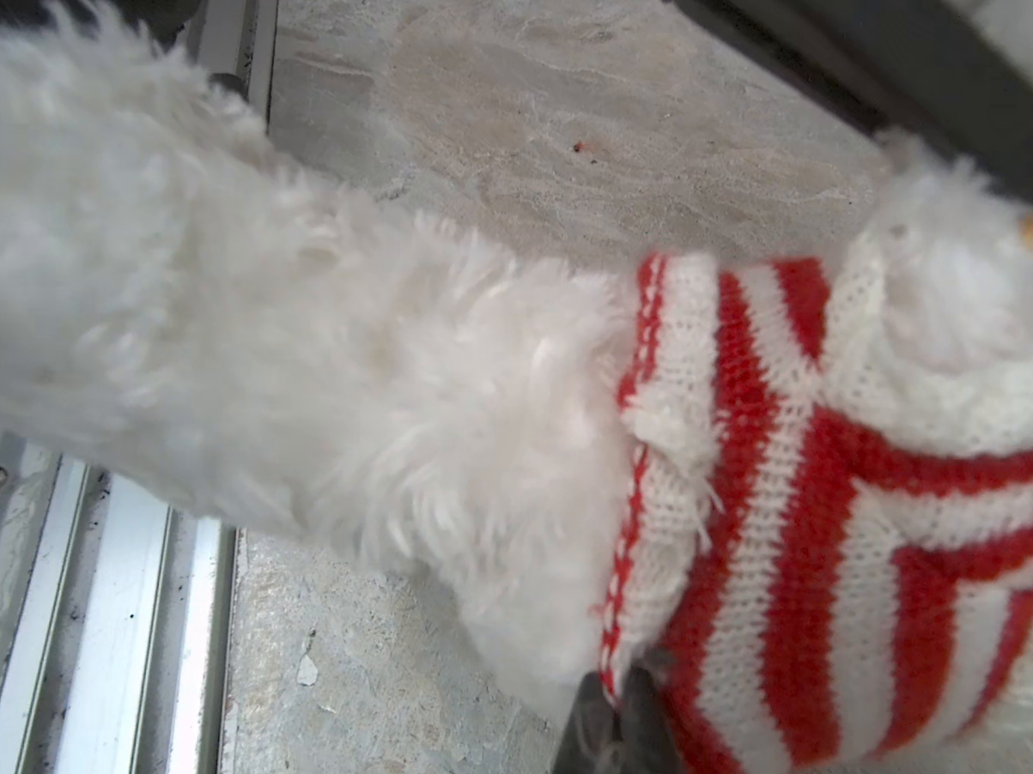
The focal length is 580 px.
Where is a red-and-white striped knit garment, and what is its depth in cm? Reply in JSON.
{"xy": [835, 622], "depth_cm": 8.7}
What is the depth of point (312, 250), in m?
0.101
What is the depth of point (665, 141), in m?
0.383
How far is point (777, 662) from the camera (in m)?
0.089
